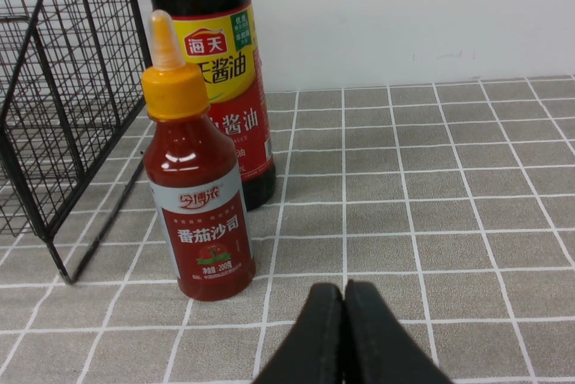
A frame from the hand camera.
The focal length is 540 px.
### Do you know how wide the red sauce bottle at (190, 158) is? Reply in plain English.
Best guess: 1.9in.

### How much length does the red sauce bottle at (190, 158) have? Reply in plain English.
Estimated 6.7in.

### Give me the depth of the red sauce bottle at (190, 158). Reply in plain English.
Roughly 11.4in from the viewpoint.

